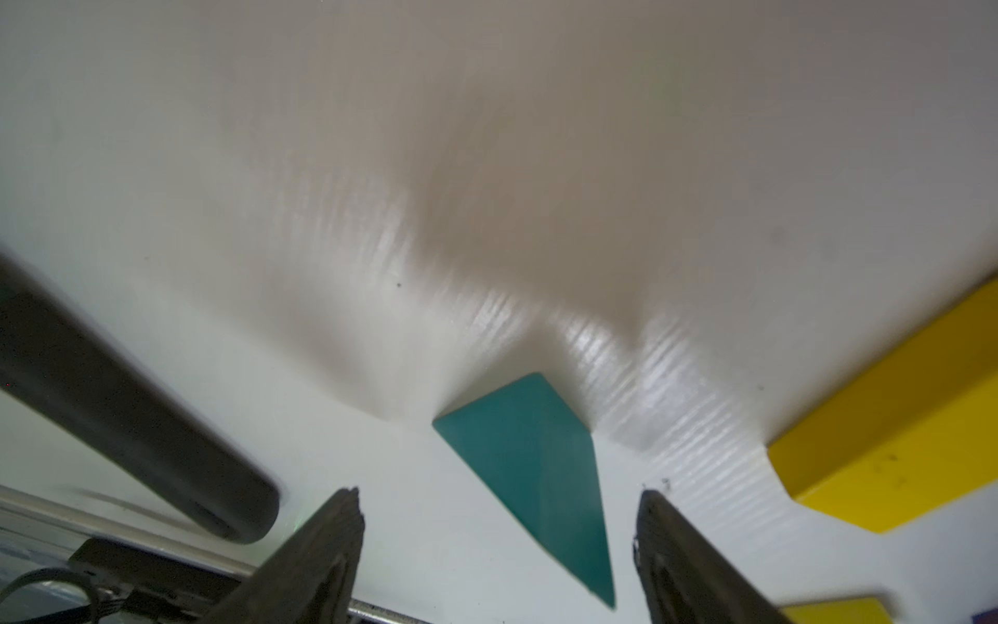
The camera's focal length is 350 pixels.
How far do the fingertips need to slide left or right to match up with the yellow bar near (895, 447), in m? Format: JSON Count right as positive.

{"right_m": 0.085}

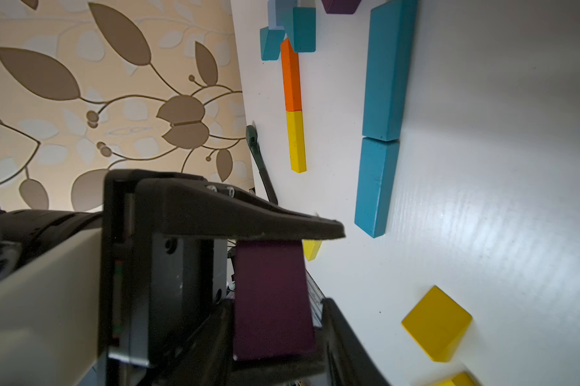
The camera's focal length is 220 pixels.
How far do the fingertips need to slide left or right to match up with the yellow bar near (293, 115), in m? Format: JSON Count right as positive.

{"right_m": 0.023}

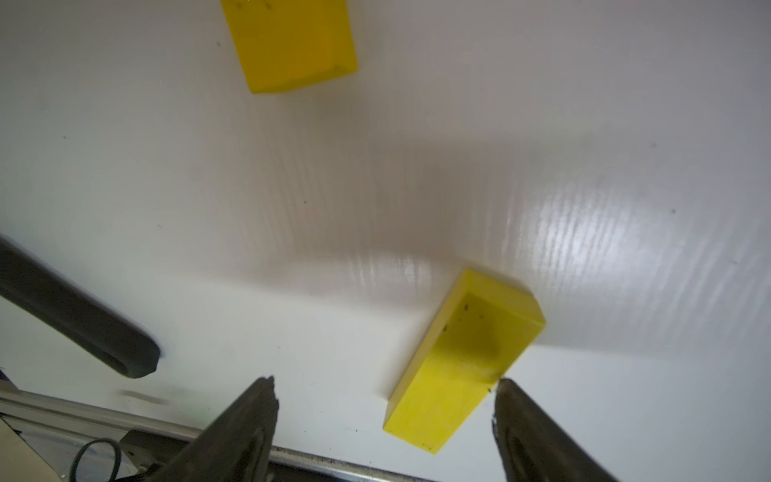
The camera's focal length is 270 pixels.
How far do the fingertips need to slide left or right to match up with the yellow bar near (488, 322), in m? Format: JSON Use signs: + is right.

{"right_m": 0.035}

